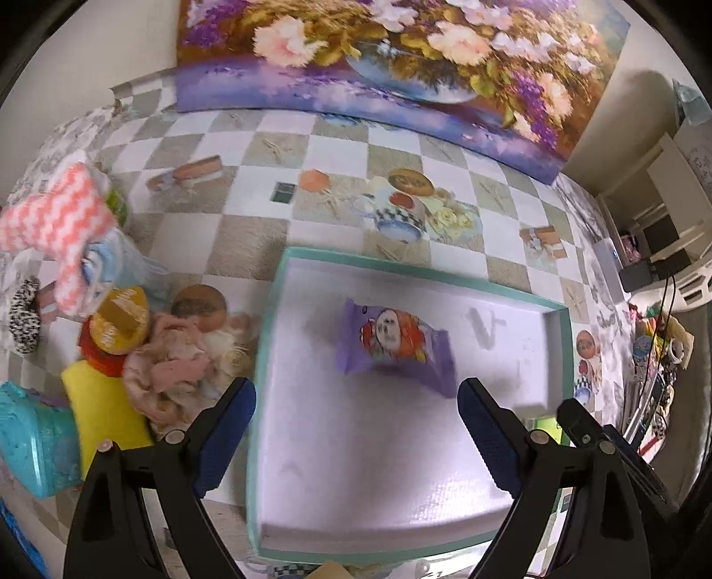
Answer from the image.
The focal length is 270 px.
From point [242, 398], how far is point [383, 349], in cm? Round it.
10 cm.
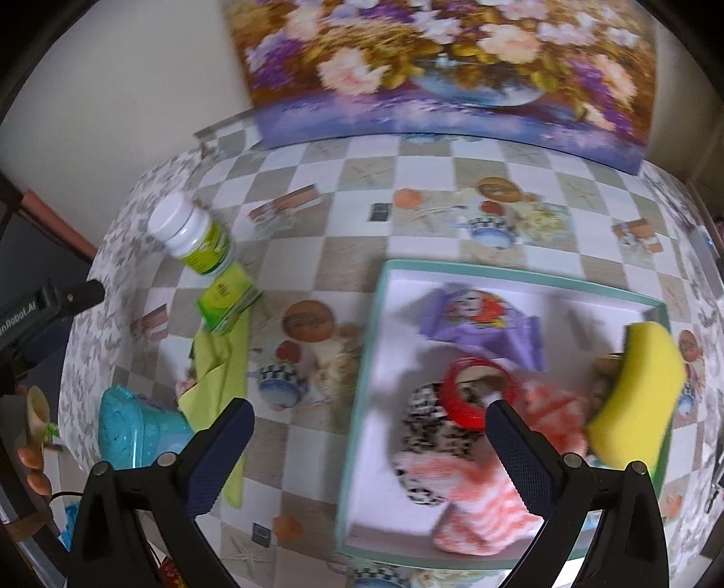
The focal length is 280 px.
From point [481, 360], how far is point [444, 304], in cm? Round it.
5 cm.
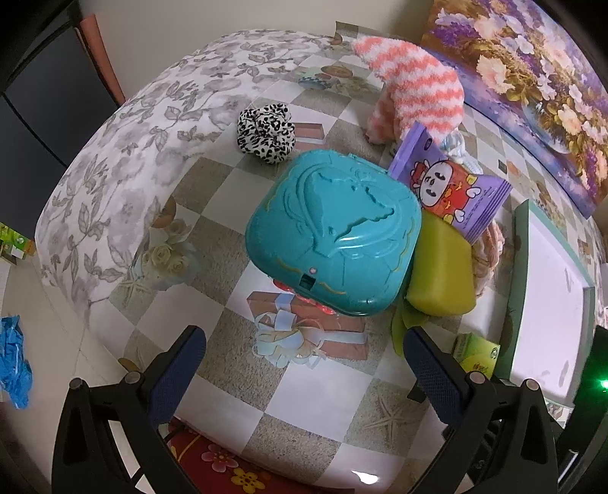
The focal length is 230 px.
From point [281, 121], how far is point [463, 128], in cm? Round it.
29 cm.
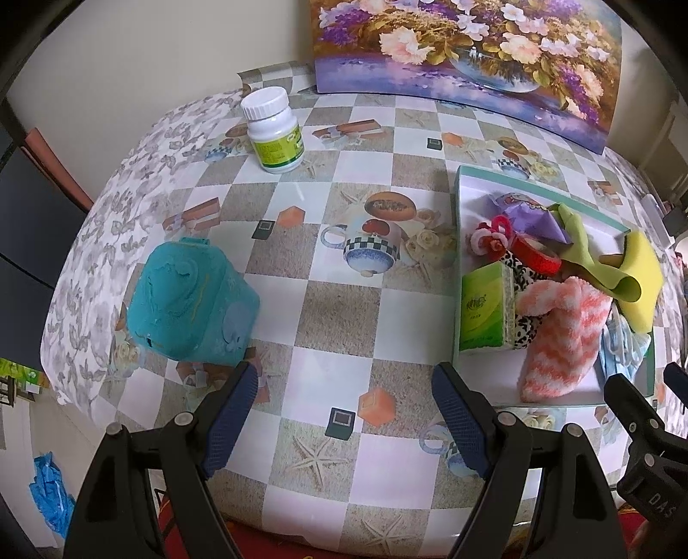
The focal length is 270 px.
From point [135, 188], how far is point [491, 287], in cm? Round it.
56 cm.
